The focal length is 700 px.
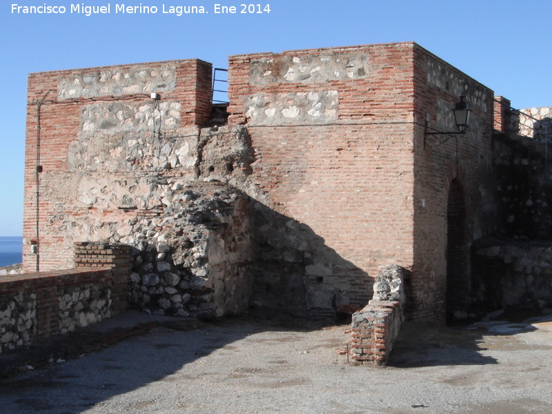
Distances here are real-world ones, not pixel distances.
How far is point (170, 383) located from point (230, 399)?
840mm

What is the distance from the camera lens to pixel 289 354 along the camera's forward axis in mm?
8586

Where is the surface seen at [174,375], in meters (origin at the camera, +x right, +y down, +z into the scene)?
(-1.05, 1.74, 7.23)

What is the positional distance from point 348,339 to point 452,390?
2.85 meters

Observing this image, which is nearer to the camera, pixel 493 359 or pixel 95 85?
pixel 493 359

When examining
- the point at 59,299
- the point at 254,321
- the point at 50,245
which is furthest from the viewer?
the point at 50,245

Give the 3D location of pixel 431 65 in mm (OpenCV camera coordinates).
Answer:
(2705, -2465, 12164)

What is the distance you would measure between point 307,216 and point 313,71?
2.47 m

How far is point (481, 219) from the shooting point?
14516 mm

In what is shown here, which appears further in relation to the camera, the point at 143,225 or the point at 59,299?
the point at 143,225

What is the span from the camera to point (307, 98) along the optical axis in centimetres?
1191

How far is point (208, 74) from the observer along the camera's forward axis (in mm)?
12812

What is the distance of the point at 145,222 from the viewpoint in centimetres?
1249

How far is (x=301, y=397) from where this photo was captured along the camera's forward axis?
645 cm

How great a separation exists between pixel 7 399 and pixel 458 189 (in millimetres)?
9883

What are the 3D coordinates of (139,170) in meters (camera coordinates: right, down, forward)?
(-2.51, -0.68, 12.84)

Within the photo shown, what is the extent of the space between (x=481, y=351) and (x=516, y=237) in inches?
269

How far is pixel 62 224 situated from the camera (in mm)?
13352

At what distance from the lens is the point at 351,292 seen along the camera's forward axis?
11633 mm

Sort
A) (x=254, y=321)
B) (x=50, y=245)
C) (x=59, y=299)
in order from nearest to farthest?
(x=59, y=299), (x=254, y=321), (x=50, y=245)

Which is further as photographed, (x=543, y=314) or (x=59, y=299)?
(x=543, y=314)

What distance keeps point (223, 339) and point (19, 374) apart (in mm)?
3067

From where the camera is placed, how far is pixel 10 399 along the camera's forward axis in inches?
243
